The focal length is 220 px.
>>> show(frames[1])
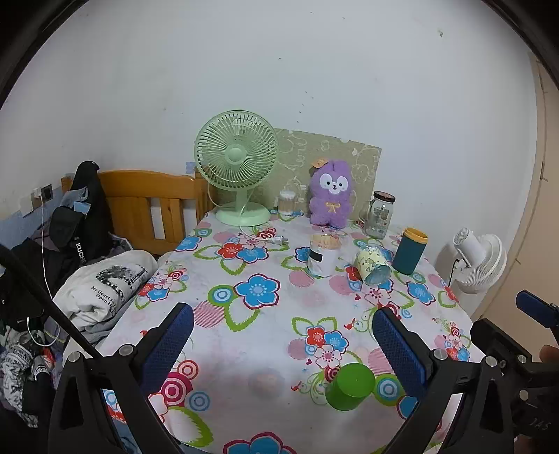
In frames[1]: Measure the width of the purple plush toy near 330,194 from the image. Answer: The width across the purple plush toy near 330,194 works out to 13.8 centimetres.
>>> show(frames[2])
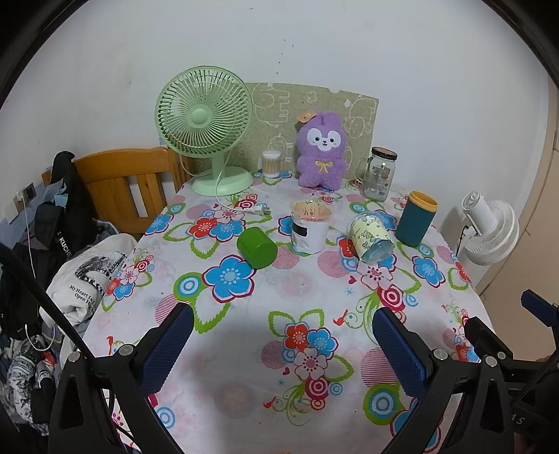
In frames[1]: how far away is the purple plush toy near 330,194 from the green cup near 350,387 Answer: The green cup near 350,387 and the purple plush toy near 330,194 are 54.8 centimetres apart.
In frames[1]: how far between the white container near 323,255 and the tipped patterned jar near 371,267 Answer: The straight-line distance between the white container near 323,255 and the tipped patterned jar near 371,267 is 10.1 centimetres.
